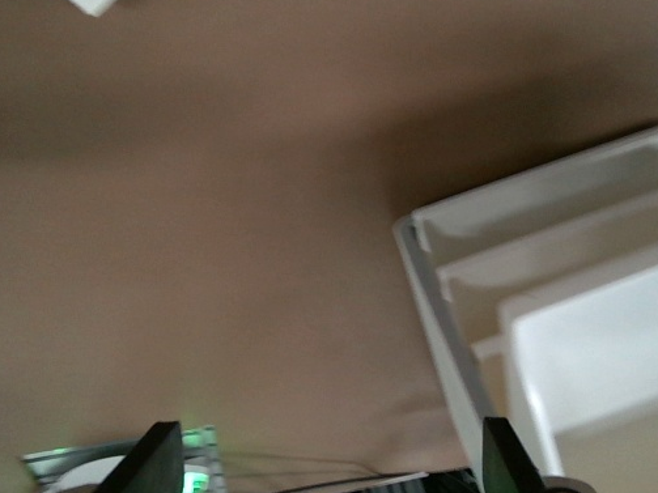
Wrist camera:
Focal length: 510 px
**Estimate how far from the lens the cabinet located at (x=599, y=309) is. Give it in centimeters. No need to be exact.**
About 29 cm.

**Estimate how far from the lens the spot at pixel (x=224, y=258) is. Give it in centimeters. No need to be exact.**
About 43 cm.

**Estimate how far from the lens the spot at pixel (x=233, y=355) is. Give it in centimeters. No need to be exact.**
About 52 cm.

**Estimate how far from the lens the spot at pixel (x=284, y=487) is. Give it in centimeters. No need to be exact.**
About 74 cm.

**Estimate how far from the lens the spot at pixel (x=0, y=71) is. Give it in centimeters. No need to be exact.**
About 31 cm.

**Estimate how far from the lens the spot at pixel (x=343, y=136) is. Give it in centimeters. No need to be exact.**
About 37 cm.

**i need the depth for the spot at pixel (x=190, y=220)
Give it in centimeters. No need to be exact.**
Approximately 40 cm.

